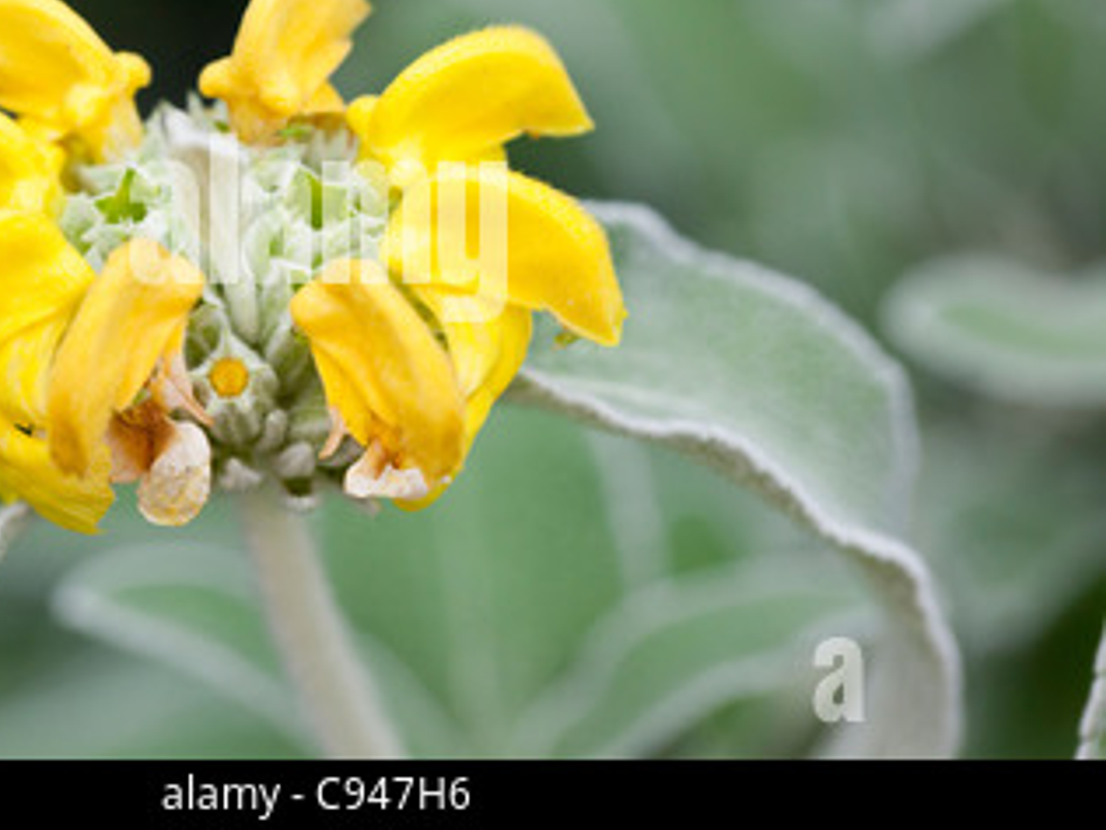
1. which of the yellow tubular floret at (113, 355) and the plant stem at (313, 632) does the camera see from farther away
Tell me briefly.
My answer is the plant stem.
